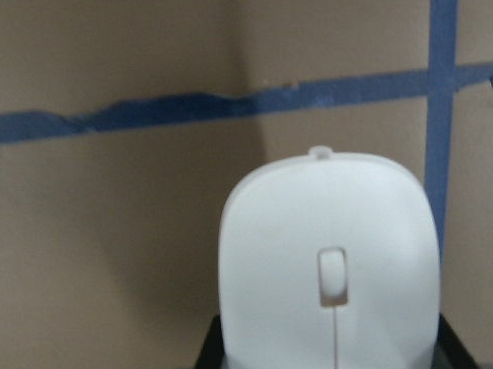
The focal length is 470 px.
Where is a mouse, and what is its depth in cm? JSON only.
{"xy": [331, 279], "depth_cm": 12.6}
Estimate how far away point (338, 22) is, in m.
0.15
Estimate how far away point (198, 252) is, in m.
0.18
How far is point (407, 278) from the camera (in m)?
0.13
